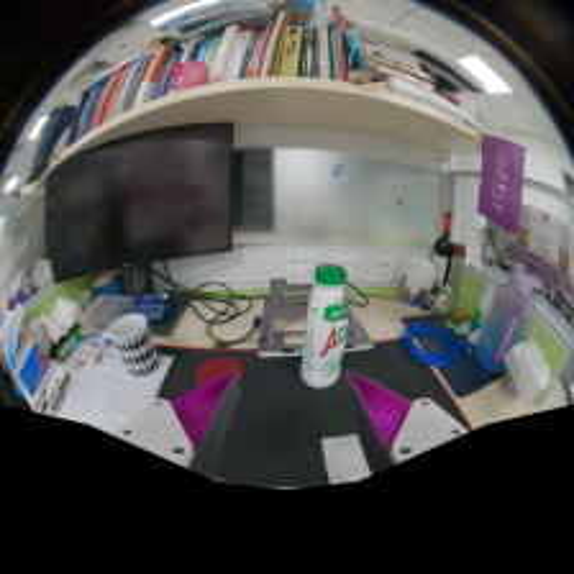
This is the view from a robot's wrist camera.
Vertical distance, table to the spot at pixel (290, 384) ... 0 millimeters
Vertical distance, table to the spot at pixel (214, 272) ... 85 millimeters
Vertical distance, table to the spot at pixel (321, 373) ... 35 millimeters
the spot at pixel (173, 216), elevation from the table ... 259 millimeters
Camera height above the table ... 296 millimeters
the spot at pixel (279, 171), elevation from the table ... 350 millimeters
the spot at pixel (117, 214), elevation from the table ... 292 millimeters
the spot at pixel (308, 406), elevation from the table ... 0 millimeters
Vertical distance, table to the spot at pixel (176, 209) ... 274 millimeters
